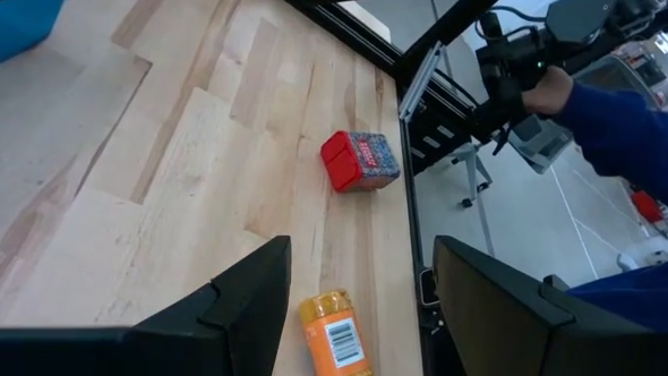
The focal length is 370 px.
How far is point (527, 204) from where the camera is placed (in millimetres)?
3174

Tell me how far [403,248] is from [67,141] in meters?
0.370

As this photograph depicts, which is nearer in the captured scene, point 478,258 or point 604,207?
point 478,258

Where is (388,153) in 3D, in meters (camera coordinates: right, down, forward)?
(0.071, -0.045, 0.473)

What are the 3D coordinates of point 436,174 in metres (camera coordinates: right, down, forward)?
(0.681, -0.087, 2.436)

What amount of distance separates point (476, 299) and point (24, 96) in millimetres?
345

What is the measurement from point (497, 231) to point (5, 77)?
108.06 inches

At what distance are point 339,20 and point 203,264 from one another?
1.633 feet

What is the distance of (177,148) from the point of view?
1.108ft

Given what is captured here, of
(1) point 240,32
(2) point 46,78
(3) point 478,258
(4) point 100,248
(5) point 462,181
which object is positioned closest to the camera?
(3) point 478,258

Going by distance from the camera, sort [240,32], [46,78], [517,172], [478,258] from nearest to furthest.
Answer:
[478,258] → [46,78] → [240,32] → [517,172]

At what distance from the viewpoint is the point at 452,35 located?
62.9 cm

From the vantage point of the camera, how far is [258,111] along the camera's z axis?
42.8 centimetres

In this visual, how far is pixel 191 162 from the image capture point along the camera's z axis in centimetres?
34.0

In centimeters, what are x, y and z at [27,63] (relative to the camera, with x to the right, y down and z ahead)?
(-24.6, -9.9, 28.9)

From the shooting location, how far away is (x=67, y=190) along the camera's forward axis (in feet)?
0.868

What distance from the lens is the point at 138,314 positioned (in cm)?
25.5

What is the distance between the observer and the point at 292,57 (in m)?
0.525

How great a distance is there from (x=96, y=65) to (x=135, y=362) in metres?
0.374

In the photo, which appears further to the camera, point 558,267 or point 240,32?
point 558,267

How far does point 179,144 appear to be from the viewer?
0.341 meters

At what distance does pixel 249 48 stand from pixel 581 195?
16.256 feet

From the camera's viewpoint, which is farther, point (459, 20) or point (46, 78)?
point (459, 20)
